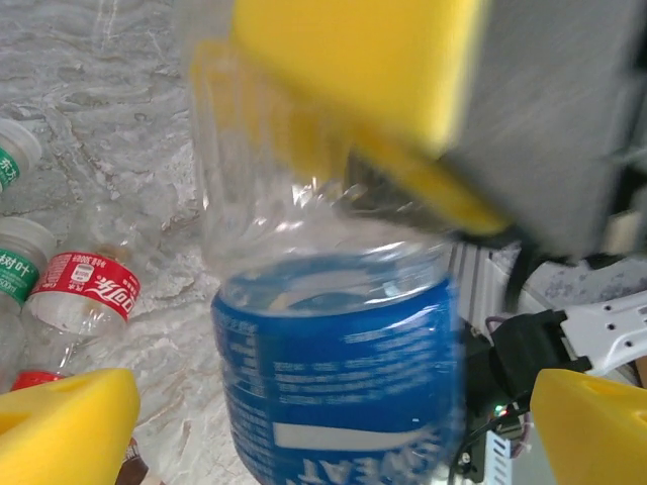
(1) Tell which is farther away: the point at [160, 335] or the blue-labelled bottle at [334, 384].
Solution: The point at [160, 335].
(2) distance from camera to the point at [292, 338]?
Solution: It's roughly 79 millimeters from the lens.
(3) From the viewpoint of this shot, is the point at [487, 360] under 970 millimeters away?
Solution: yep
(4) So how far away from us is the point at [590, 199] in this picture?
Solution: 72 millimeters or so.
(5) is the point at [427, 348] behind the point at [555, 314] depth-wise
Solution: nope
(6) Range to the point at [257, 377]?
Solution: It's 85 millimeters away.
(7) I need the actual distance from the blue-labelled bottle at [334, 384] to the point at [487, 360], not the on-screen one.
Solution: approx 397 millimeters
